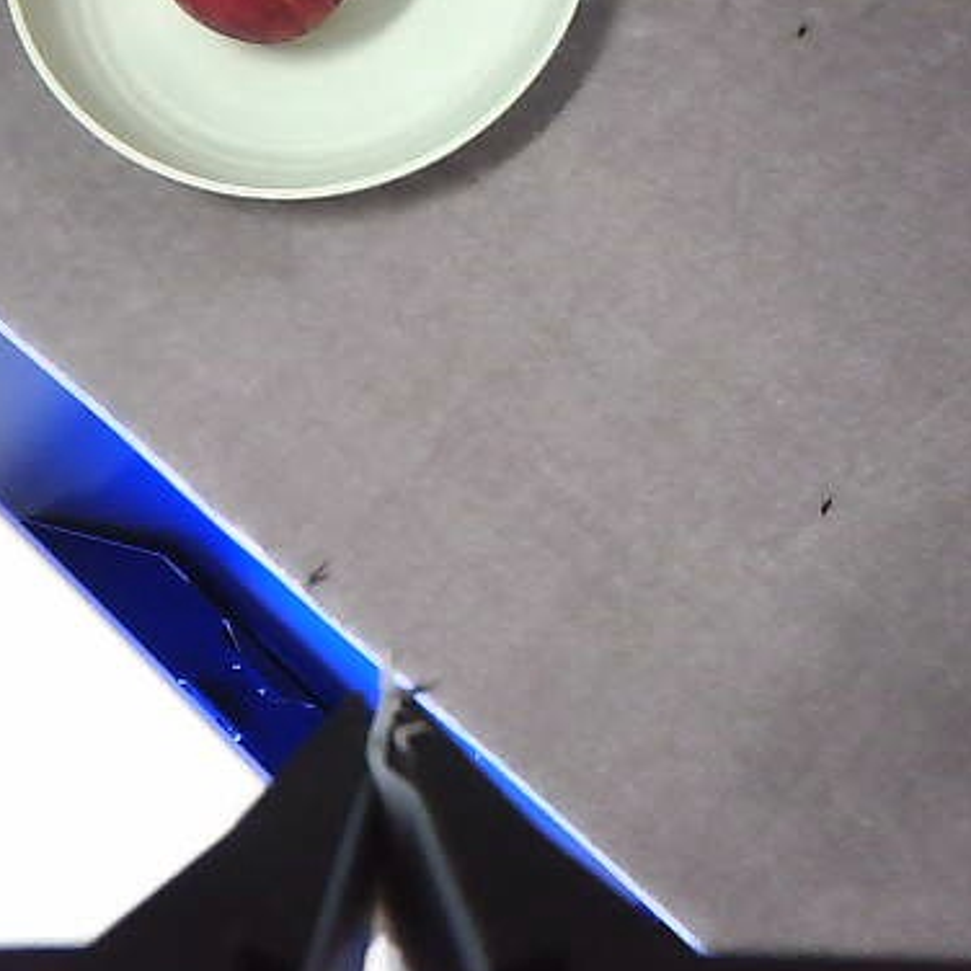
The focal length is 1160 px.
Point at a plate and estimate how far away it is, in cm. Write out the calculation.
Pixel: (458, 6)
Edges: (21, 41), (559, 41)
Apparent size = 559 - 21 = 538 px
Actual size: about 17.7 cm
Distance = focal length * actual size / apparent size = 1160 * 17.7 / 538 = 38.2 cm
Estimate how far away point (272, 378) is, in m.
0.388
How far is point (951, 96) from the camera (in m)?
0.392
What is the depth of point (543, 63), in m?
0.375
